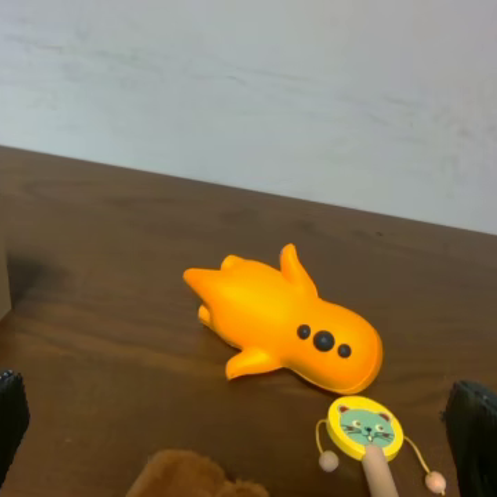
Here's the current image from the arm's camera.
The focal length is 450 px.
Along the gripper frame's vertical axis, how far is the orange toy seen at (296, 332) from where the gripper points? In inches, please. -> The gripper's vertical error to the orange toy seen at (296, 332), expressed in its own frame, is 4.2 in down.
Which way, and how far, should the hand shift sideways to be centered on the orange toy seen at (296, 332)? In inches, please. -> Laterally, the orange toy seen at (296, 332) lies away from the gripper tips by 1.7 in right.
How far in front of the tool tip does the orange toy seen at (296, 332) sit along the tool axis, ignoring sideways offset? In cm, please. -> Measured along the approach axis, the fingertips are short of the orange toy seen at (296, 332) by 18.0 cm.
